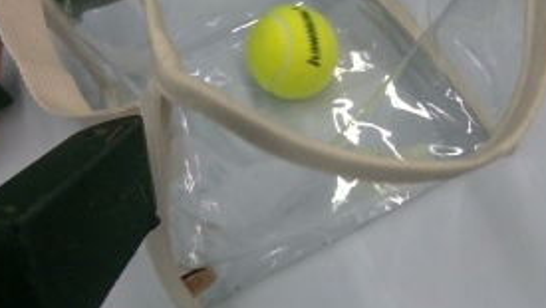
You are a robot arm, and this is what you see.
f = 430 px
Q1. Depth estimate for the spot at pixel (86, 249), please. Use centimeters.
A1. 7.4cm.

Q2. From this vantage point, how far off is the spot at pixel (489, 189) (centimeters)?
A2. 28.6cm.

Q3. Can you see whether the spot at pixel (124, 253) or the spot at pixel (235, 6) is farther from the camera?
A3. The spot at pixel (235, 6).

